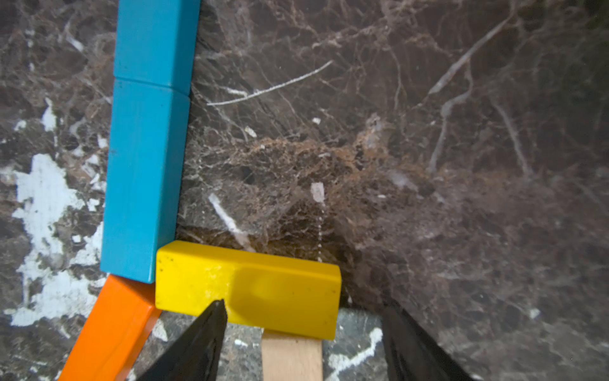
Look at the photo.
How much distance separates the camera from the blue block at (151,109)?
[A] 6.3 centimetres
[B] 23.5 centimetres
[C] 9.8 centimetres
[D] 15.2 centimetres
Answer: [C] 9.8 centimetres
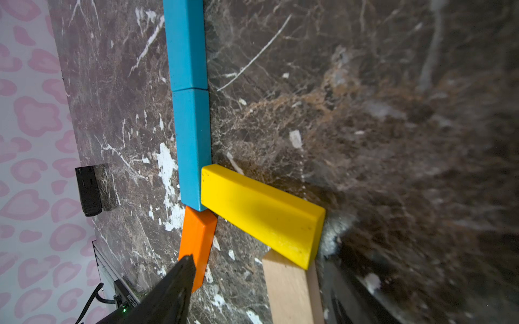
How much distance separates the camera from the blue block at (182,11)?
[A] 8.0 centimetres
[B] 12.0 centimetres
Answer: [B] 12.0 centimetres
